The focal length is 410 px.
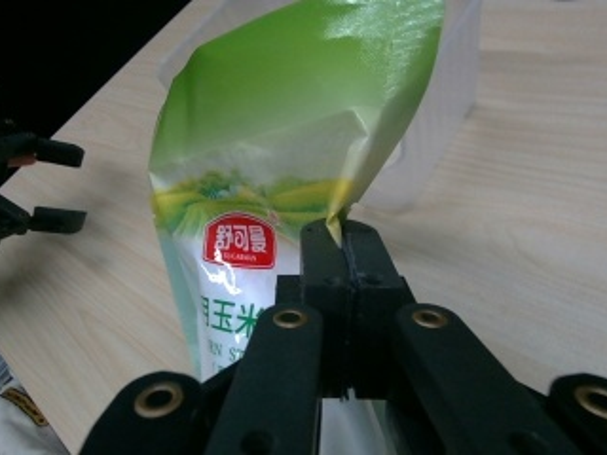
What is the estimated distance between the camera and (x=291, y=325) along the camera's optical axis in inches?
2.79

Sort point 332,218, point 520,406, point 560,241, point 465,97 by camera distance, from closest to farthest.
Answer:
point 520,406
point 332,218
point 560,241
point 465,97

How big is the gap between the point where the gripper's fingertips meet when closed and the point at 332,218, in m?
0.009

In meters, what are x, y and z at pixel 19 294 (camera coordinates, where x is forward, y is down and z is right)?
(0.391, 0.065, -0.273)

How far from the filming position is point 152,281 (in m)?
0.337

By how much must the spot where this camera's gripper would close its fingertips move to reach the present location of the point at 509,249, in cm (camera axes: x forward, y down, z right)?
(13.0, 0.6, 11.3)

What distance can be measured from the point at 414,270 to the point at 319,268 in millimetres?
185

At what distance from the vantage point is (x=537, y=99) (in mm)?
297

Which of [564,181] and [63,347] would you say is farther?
[63,347]

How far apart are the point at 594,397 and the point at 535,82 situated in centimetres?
31.2

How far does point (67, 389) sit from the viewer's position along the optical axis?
30.4 cm

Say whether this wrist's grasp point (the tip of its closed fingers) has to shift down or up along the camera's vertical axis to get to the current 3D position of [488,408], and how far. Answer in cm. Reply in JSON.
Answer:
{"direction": "down", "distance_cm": 1.7}

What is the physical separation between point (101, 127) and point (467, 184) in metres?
0.462

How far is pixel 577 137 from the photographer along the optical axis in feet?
0.878

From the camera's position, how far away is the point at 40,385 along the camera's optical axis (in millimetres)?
315

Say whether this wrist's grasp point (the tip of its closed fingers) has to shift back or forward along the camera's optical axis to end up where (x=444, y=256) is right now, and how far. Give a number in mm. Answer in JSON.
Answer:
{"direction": "forward", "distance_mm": 143}

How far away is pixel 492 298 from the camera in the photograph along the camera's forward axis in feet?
0.758

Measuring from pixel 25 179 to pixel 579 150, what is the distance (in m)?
0.599

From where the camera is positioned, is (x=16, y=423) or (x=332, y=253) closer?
(x=332, y=253)

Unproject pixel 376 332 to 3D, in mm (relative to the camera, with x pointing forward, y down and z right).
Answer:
(79, 20, 14)

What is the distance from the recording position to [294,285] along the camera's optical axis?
0.305 ft

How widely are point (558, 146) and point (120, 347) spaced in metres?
0.339

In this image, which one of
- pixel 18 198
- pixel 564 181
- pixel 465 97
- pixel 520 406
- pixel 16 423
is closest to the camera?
pixel 520 406

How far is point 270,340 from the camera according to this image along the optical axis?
6.6 cm

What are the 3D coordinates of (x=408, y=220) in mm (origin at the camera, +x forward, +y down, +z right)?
(280, -5, 71)

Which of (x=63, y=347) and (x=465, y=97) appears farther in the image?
(x=63, y=347)

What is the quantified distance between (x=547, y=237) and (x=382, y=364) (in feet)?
0.668
